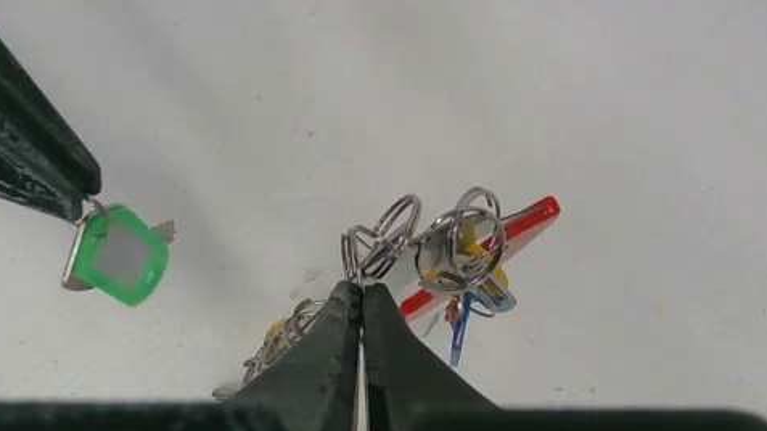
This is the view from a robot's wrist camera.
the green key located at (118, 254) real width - 0.9 in
